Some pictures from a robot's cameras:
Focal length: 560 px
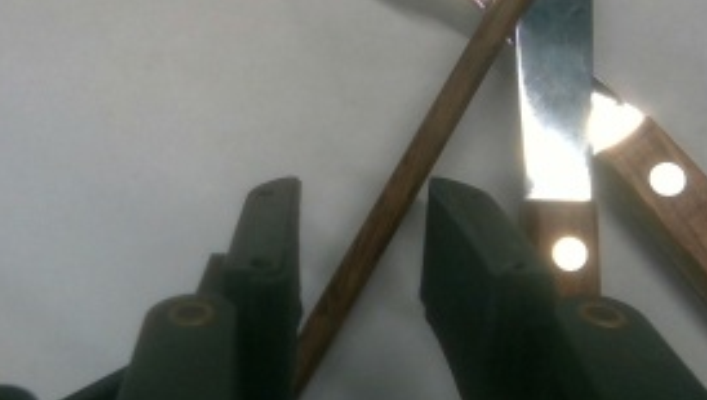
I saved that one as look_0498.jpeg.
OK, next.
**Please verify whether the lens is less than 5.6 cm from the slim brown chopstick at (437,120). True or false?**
False.

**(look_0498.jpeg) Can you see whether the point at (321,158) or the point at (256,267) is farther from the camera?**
The point at (321,158).

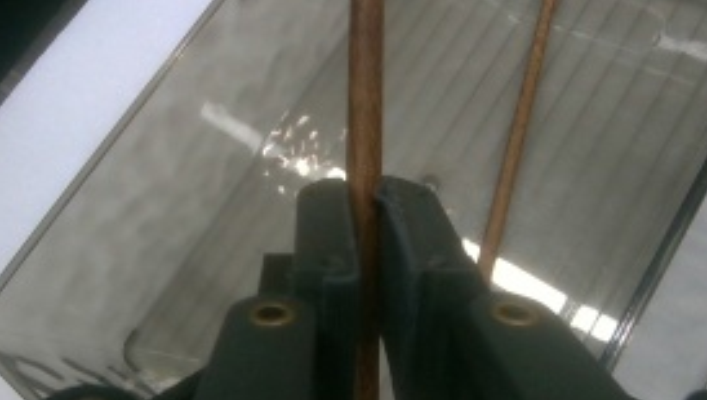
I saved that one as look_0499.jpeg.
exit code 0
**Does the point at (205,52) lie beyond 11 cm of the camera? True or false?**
True.

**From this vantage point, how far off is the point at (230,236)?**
About 23.8 cm.

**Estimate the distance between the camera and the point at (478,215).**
About 21.8 cm.

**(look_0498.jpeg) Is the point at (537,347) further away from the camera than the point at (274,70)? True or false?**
False.

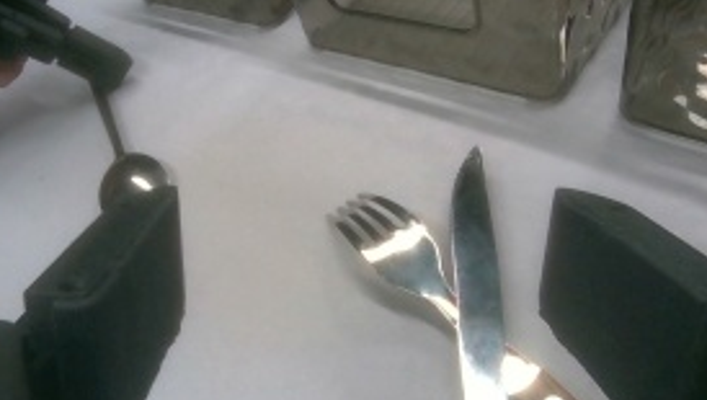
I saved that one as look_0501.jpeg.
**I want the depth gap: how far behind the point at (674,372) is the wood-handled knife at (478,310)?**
About 11.2 cm.

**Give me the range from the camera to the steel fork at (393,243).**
About 20.5 cm.

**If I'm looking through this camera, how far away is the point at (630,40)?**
About 20.5 cm.

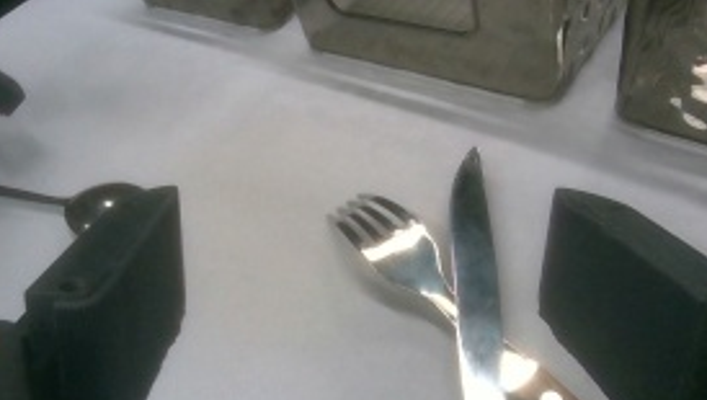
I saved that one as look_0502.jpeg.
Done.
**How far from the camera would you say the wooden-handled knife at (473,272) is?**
About 19.7 cm.

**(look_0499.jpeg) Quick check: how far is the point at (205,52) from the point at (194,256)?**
About 8.9 cm.

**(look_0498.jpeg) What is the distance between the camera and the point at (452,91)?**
About 11.1 cm.

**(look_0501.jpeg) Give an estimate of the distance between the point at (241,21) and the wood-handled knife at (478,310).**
About 25.7 cm.

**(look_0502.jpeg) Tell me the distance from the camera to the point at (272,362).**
About 20.3 cm.

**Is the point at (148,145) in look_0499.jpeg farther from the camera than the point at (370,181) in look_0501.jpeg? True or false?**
False.

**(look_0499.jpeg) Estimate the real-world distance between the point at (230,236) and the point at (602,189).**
About 14.7 cm.

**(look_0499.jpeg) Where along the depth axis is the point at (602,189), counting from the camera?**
About 21.2 cm.

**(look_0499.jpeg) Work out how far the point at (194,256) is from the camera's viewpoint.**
About 23.8 cm.

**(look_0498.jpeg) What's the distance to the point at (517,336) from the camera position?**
About 7.3 cm.

